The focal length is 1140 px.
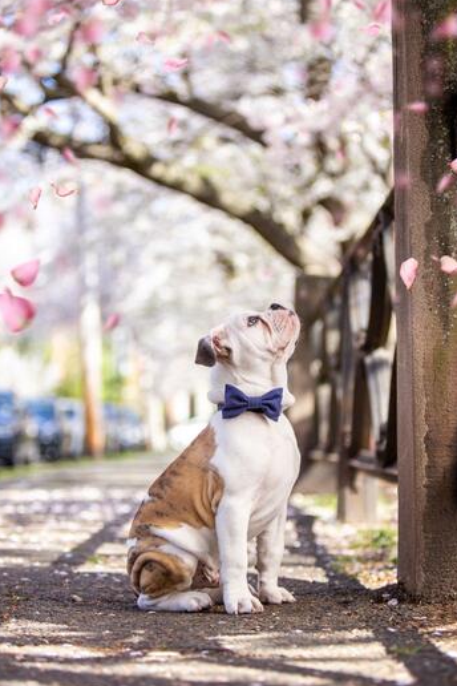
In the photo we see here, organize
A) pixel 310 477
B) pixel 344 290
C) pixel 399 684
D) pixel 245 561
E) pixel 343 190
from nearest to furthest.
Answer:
pixel 399 684
pixel 245 561
pixel 344 290
pixel 310 477
pixel 343 190

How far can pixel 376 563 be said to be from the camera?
19.2ft

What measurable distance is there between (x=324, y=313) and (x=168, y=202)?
13314mm

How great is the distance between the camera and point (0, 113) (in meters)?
11.7

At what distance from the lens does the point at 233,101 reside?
14728 millimetres

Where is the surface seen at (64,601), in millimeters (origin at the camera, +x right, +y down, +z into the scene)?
(-673, 1060, 4675)

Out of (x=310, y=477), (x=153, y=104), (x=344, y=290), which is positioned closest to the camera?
(x=344, y=290)

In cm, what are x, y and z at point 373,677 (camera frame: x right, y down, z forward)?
(38, 88, 300)

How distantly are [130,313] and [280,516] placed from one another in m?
31.0

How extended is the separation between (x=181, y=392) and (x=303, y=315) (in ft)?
145

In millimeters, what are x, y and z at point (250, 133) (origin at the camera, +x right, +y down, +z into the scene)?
(244, -2322, 12734)

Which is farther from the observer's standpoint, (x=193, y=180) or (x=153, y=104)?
(x=153, y=104)

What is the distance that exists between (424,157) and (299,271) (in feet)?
28.7

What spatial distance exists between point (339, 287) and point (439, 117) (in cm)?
448

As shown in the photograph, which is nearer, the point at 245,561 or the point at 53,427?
the point at 245,561

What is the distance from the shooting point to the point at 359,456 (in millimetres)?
7365

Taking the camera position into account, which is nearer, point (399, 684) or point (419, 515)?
point (399, 684)

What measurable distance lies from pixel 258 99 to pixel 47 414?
50.9 ft

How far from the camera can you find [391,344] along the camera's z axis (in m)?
7.67

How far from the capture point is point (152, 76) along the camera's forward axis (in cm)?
1264

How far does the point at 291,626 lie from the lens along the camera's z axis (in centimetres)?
390

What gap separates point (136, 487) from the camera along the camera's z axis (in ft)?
45.5

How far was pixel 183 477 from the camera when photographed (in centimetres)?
443
